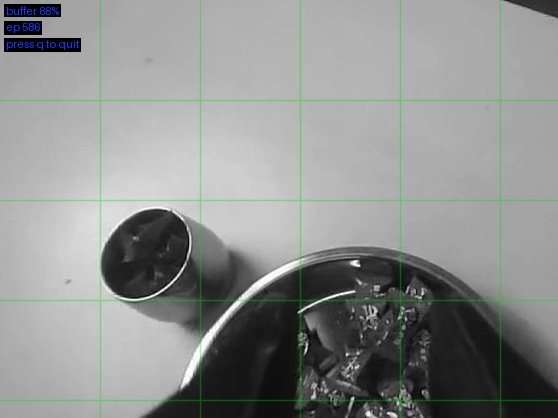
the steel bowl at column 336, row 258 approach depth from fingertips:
10.5 inches
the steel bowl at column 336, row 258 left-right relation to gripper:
left
